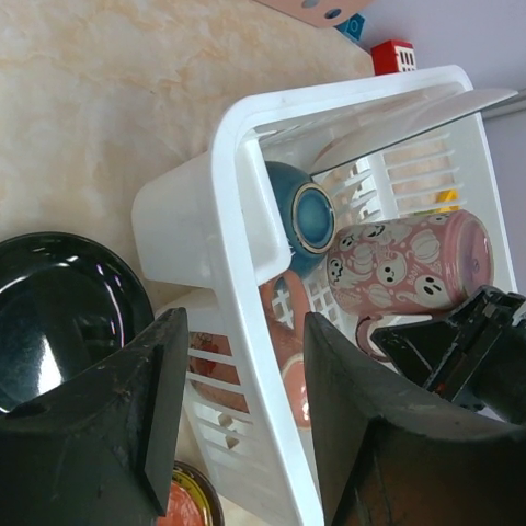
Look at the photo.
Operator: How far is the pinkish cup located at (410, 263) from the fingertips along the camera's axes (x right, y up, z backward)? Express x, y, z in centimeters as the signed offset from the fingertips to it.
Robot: (13.3, 1.9, -22.6)
